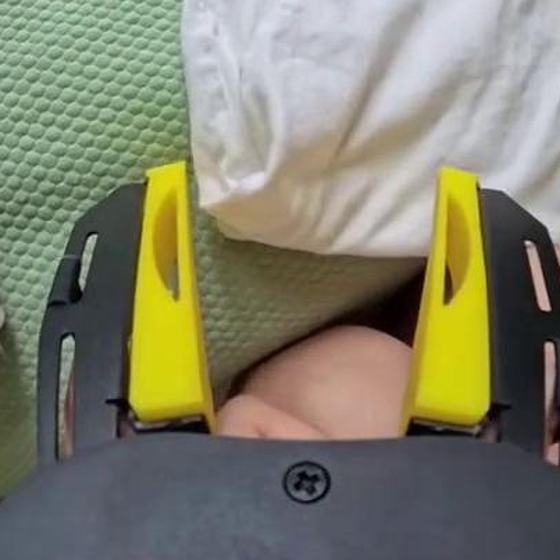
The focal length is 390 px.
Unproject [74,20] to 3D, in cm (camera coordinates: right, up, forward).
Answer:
(-10.8, 12.3, 15.2)

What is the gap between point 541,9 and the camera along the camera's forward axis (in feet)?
0.710

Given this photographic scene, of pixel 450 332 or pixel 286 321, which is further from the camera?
pixel 286 321

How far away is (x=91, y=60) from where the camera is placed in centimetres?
15.9

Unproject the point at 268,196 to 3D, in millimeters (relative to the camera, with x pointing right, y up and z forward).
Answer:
(-5, 38, 176)

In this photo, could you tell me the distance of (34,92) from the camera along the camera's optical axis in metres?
0.155

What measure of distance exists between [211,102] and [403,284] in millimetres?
170

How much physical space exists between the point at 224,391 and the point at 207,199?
0.127 meters

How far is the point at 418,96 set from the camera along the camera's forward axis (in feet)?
0.655

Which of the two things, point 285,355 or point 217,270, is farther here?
point 285,355

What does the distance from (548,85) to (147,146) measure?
286mm

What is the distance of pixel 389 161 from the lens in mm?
204

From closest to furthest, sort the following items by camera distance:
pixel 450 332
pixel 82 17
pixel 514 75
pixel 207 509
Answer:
1. pixel 207 509
2. pixel 450 332
3. pixel 82 17
4. pixel 514 75

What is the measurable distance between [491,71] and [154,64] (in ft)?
0.707

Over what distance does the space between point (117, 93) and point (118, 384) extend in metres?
0.149

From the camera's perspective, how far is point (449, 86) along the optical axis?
0.205m

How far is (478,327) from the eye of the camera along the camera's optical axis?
78mm

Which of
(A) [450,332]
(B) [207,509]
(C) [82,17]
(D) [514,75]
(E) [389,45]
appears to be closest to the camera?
(B) [207,509]

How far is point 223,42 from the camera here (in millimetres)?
170

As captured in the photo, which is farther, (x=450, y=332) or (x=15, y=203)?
(x=15, y=203)

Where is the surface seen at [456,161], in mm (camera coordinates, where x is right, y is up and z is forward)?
(110, 70, 218)

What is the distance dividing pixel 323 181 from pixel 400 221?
54mm

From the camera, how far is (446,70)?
20.3 cm
